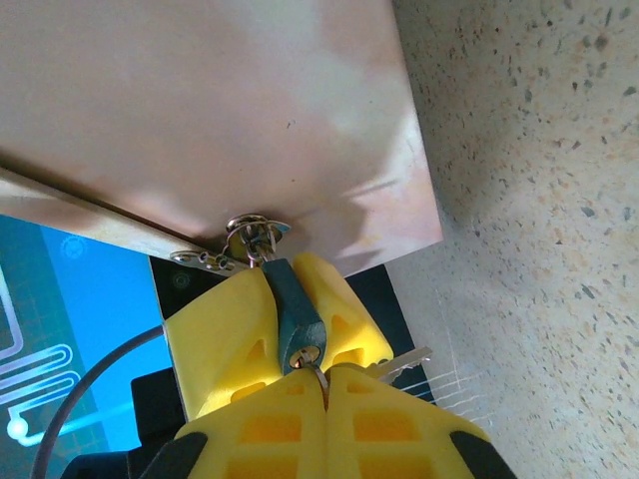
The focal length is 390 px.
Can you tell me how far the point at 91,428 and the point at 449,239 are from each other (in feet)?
2.545

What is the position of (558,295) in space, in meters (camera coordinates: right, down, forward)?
(0.079, 0.017, 0.128)

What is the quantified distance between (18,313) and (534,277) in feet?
2.956

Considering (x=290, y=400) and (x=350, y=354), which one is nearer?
(x=290, y=400)

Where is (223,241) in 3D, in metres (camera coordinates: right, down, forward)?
(-0.029, 0.000, 0.116)

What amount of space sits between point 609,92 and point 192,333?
108 mm

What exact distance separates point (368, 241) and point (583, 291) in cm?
7.4

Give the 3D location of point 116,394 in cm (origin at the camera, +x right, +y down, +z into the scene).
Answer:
(-37.8, 28.0, 71.6)

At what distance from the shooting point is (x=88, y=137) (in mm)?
65

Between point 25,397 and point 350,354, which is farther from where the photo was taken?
point 25,397

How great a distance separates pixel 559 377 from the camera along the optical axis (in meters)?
0.150

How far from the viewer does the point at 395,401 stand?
73 millimetres

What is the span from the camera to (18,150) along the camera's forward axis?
63mm

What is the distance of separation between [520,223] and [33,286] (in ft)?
2.883

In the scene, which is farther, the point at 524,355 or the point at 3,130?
the point at 524,355

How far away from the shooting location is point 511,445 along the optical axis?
0.839 ft

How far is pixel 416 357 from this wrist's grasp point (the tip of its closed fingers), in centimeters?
3.2

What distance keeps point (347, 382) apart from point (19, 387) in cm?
90.1

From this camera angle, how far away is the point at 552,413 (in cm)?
16.9

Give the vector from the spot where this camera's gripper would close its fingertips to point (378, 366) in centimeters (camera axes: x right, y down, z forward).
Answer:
(1.4, -0.2, 1.1)

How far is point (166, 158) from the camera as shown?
7.5 cm

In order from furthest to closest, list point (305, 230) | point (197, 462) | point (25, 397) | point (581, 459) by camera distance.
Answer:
point (25, 397), point (581, 459), point (305, 230), point (197, 462)

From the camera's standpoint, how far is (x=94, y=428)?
712mm

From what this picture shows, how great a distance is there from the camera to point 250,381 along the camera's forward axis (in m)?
0.088

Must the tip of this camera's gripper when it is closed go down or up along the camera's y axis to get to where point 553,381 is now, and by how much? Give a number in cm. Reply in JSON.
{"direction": "down", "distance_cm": 2.1}

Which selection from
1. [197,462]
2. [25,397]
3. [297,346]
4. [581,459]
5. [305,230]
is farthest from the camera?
[25,397]

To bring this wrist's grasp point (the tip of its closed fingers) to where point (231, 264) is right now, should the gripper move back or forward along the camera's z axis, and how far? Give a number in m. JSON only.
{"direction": "forward", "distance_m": 0.031}
